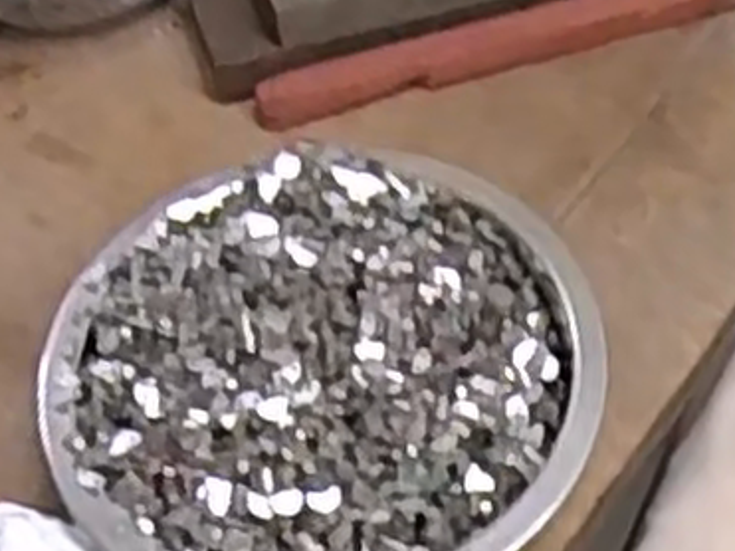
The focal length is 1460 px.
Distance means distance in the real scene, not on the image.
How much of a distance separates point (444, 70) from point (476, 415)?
121 mm

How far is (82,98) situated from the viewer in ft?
1.381

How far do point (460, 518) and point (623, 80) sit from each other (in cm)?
15.3

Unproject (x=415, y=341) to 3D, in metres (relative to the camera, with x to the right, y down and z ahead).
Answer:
(0.011, 0.015, 0.333)

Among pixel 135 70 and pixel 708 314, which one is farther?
pixel 135 70

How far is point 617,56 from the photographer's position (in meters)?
0.417

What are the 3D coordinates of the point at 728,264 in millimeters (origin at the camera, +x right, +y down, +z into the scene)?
(94, -3, 372)

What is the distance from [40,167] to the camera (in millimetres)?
406

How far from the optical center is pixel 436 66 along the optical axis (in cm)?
41.1

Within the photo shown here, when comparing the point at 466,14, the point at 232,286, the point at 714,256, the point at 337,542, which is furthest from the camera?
the point at 466,14

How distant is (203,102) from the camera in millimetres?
418

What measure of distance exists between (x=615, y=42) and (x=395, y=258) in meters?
0.117

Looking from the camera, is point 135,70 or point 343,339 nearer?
point 343,339

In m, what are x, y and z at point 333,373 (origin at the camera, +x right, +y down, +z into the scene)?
(-0.007, 0.022, 0.324)

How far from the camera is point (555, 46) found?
1.362 ft

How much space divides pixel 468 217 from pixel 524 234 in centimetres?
1.4

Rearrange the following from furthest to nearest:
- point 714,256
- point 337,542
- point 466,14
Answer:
point 466,14 → point 714,256 → point 337,542

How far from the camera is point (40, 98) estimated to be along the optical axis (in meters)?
0.421

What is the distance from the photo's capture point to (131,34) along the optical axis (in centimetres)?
43.3

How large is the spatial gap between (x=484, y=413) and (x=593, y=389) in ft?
0.084

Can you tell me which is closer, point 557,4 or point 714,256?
point 714,256

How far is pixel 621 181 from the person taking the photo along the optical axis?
39.0cm

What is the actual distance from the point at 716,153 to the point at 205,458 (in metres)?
0.166
